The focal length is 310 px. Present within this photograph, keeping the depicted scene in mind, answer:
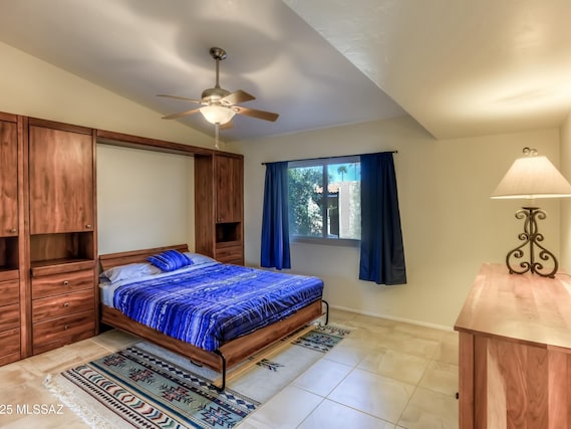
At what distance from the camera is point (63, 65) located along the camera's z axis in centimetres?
349

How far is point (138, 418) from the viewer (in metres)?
2.15

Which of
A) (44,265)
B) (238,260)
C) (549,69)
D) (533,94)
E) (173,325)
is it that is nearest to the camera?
(549,69)

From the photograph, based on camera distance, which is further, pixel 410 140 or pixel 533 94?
pixel 410 140

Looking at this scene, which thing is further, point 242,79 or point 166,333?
point 242,79

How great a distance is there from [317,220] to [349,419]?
282 cm

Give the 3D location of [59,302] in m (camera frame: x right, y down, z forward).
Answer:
(-2.31, 0.91, 3.28)

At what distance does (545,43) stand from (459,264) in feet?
8.52

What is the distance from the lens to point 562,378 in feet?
3.36

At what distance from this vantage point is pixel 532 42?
142 centimetres

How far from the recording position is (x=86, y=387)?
253 cm

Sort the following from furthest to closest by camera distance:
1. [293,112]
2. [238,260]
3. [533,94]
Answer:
1. [238,260]
2. [293,112]
3. [533,94]

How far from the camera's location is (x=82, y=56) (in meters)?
3.26

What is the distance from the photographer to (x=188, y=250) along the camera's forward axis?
4950 mm

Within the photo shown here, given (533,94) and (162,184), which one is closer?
(533,94)

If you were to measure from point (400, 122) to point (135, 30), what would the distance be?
2953 millimetres

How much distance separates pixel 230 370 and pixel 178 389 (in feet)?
1.43

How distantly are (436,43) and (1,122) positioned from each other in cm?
358

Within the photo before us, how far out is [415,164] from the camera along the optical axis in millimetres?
3720

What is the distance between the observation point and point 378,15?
50.0 inches

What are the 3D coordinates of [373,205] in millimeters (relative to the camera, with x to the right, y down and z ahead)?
(1127, -114, 3892)

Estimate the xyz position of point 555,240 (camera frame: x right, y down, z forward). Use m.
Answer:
(2.69, 0.26, 2.98)

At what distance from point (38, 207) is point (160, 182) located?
5.25 ft
